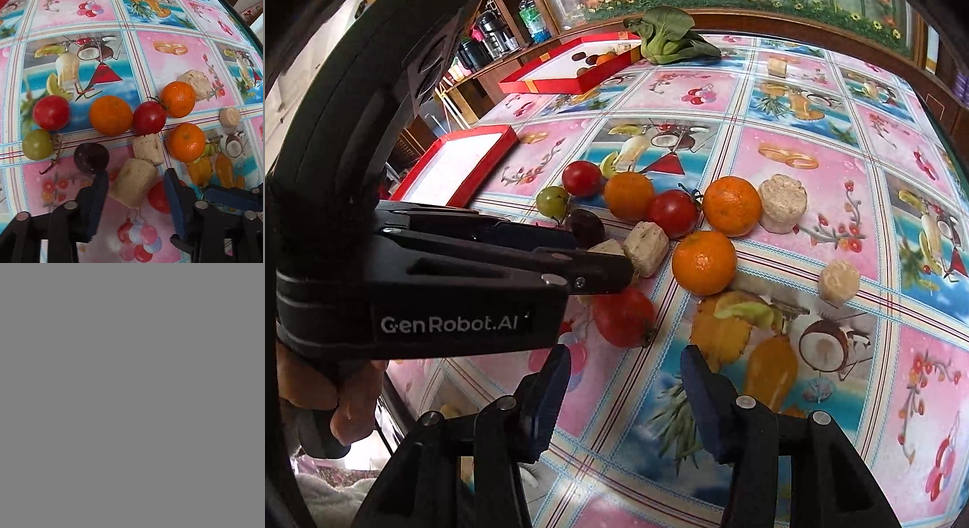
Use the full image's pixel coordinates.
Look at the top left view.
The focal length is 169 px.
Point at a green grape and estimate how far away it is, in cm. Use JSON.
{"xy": [37, 144], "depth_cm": 11.2}
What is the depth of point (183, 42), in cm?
21.9
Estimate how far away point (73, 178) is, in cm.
13.1
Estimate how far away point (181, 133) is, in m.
0.139
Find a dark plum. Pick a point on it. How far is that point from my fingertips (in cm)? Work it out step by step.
Where the fingertips would meet: pixel (135, 173), depth ~ 13.1 cm
Dark plum: pixel (91, 157), depth ~ 12.0 cm
Ahead = object depth - fingertip depth = 12.0 - 13.1 = -1.1 cm
Right of the fingertips ~ -3.2 cm
Down from the fingertips ~ -1.4 cm
Distance = sqrt(ahead**2 + right**2 + down**2) = sqrt((-1.1)**2 + (-3.2)**2 + (-1.4)**2) = 3.7 cm
